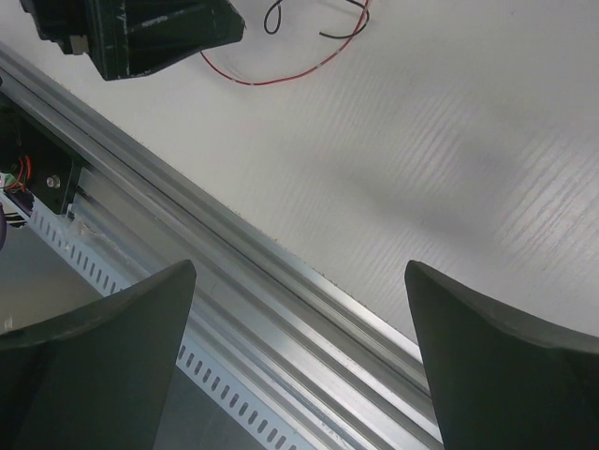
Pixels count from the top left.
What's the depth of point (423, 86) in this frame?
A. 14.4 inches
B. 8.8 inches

B

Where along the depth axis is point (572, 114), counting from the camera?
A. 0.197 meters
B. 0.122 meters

A

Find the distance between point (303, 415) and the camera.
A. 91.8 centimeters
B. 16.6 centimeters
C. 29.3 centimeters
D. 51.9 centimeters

C

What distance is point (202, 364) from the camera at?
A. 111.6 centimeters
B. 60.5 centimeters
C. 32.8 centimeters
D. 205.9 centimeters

C

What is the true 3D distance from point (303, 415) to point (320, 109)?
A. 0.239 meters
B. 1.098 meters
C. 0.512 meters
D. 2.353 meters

A

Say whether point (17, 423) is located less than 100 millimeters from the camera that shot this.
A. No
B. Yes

B

